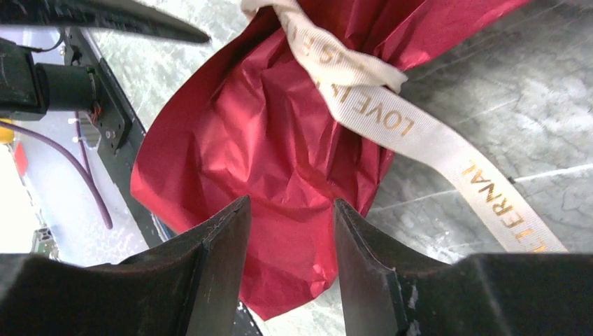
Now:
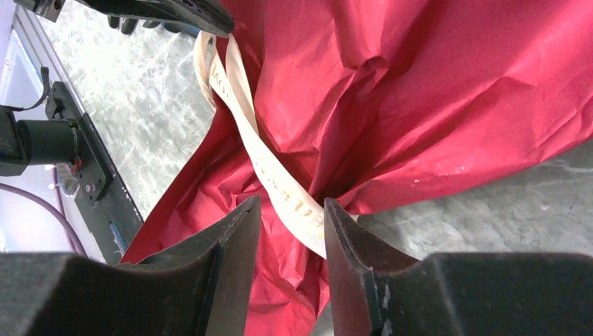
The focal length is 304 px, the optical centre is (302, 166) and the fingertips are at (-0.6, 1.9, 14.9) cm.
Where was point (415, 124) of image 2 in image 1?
out of view
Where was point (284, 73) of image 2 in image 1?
out of view
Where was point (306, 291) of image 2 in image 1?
[341, 184]
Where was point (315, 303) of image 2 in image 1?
[355, 197]
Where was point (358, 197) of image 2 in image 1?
[408, 34]
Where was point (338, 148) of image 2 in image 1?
out of view
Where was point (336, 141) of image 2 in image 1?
out of view
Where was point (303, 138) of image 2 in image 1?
out of view
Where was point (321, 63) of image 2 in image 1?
out of view
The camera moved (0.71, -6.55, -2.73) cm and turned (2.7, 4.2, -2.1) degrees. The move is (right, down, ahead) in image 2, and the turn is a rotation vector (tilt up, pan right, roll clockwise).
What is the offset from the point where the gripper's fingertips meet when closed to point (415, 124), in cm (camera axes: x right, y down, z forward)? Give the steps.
Match in image 1: out of view, so can't triangulate
Depth by eye ≈ 16.9 cm
Right of the camera = (x − centre x) × depth / focal length = (415 − 302) × 16.9 / 304 = 6.3 cm
Down from the camera = (y − centre y) × depth / focal length = (124 − 166) × 16.9 / 304 = -2.3 cm
From the fingertips = (right, down, depth) − fingertips = (6.3, -2.3, 16.9) − (-0.6, 1.9, 14.9) = (6.9, -4.2, 2.0) cm
Would the fingertips close on that exact spot? no
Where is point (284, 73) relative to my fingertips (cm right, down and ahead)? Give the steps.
Match in image 1: out of view, so can't triangulate
Depth by eye ≈ 17.9 cm
Right of the camera = (x − centre x) × depth / focal length = (284 − 302) × 17.9 / 304 = -1.1 cm
Down from the camera = (y − centre y) × depth / focal length = (73 − 166) × 17.9 / 304 = -5.5 cm
From the fingertips = (right, down, depth) − fingertips = (-1.1, -5.5, 17.9) − (-0.6, 1.9, 14.9) = (-0.5, -7.4, 3.0) cm
Would the fingertips close on that exact spot? no
